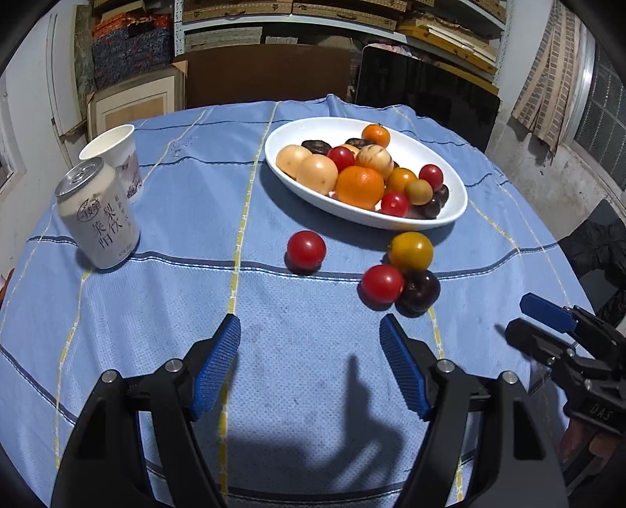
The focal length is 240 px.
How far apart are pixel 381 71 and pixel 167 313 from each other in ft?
4.194

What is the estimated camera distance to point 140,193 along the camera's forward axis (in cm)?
23.1

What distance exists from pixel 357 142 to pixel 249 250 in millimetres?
216

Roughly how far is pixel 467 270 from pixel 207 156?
13.91 inches

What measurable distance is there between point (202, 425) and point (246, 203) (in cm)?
20.1

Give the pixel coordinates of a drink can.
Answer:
(98, 218)

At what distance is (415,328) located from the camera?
0.548 feet

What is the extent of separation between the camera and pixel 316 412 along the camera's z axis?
12.6 cm

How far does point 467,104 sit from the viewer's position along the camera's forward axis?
3.178 ft

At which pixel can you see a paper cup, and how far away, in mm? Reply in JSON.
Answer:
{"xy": [117, 152], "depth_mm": 167}

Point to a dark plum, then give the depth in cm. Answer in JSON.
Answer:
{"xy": [421, 291], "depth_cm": 16.0}

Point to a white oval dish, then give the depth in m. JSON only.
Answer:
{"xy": [449, 218], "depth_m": 0.198}

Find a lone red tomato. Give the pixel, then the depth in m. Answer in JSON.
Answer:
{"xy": [306, 248], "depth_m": 0.175}

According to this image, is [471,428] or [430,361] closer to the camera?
[430,361]

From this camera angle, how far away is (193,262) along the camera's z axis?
18.4cm

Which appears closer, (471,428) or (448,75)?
(471,428)

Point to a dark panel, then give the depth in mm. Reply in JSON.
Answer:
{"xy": [426, 93], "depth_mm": 947}

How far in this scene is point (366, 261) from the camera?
0.203 metres

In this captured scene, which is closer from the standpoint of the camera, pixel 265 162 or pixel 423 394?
pixel 423 394

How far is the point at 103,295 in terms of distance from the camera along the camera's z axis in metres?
0.151

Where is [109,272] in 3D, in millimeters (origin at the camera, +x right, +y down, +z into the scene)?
(-185, 14, 166)

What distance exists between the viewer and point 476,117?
40.37 inches

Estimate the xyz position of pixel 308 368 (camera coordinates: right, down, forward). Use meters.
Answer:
(-0.001, 0.071, 0.144)
